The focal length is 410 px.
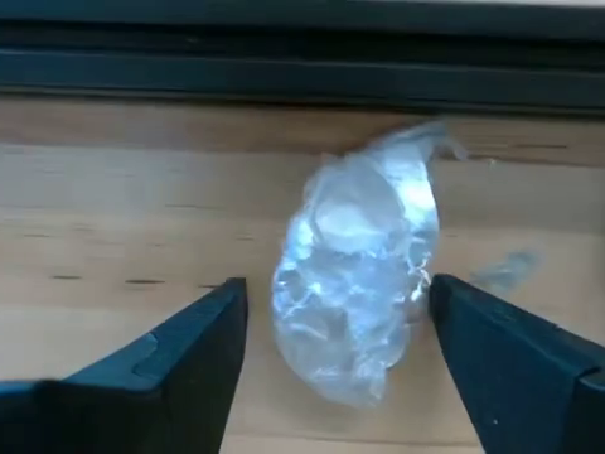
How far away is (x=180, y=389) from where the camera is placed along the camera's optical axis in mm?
62

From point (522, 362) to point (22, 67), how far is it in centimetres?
11.8

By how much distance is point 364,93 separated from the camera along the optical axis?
0.090 metres

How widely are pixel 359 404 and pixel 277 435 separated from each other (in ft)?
0.091

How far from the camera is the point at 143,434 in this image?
5.0 centimetres

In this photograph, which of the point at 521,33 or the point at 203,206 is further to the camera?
the point at 203,206

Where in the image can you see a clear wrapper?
(359, 271)

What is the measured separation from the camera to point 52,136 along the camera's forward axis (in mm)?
101

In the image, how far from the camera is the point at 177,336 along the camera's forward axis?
0.232 ft

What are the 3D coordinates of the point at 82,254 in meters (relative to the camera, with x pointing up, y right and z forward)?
(-0.007, -0.057, 0.106)

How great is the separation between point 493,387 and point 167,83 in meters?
0.093

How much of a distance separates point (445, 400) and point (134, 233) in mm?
94

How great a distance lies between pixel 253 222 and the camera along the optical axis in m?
0.104

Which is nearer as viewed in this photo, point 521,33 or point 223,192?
point 521,33

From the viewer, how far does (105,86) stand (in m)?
0.092

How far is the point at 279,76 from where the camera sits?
0.086m

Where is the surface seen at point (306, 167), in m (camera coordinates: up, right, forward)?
(0.015, 0.001, 0.100)
